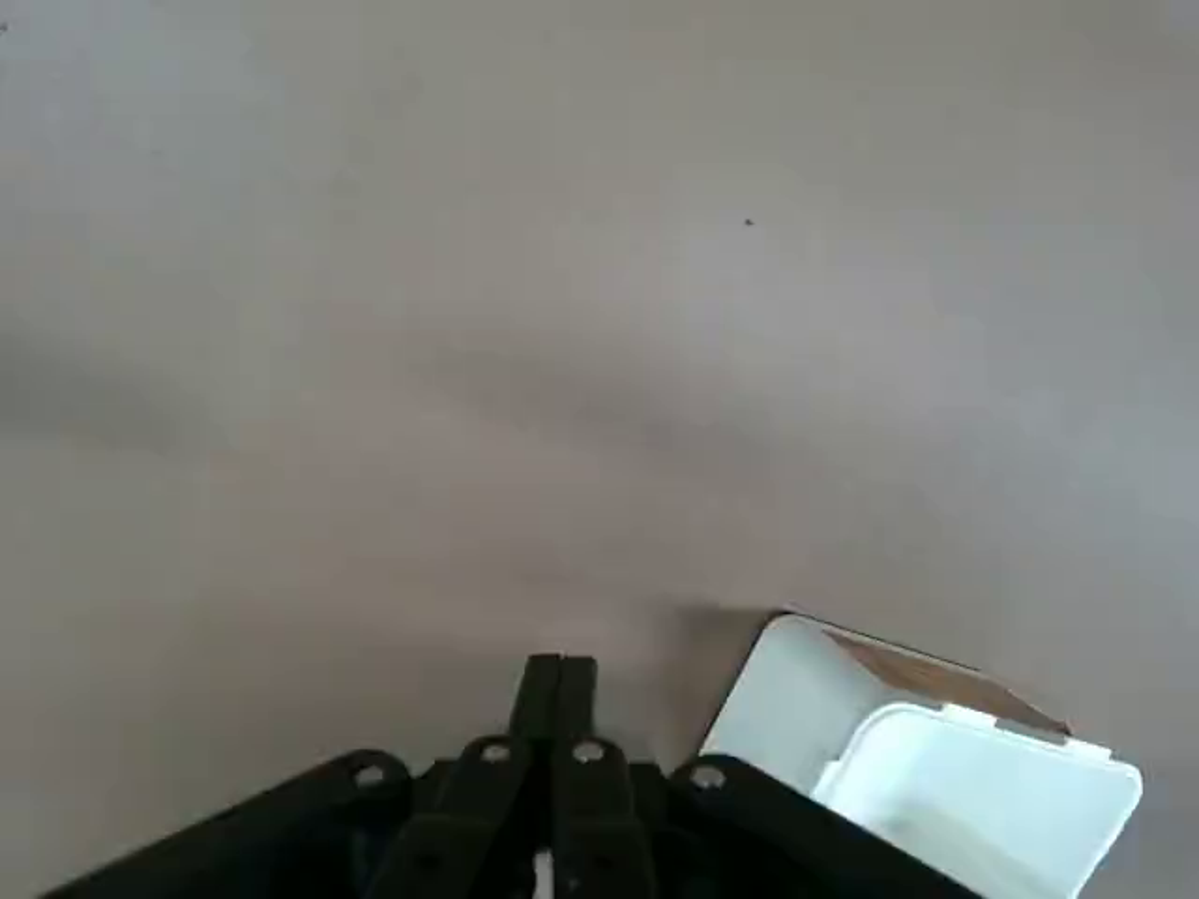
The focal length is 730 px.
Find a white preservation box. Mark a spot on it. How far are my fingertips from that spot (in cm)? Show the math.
Where the fingertips would meet: at (564, 695), depth ≈ 15.6 cm
White preservation box: at (1008, 806), depth ≈ 43.2 cm
Ahead = object depth - fingertip depth = 43.2 - 15.6 = 27.6 cm
Right of the fingertips ≈ 25.2 cm
Down from the fingertips ≈ 15.8 cm
Total distance = √(ahead² + right² + down²) = √(27.6² + 25.2² + 15.8²) = 40.6 cm
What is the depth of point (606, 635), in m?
0.400
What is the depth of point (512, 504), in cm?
36.2
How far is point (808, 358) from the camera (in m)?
0.383
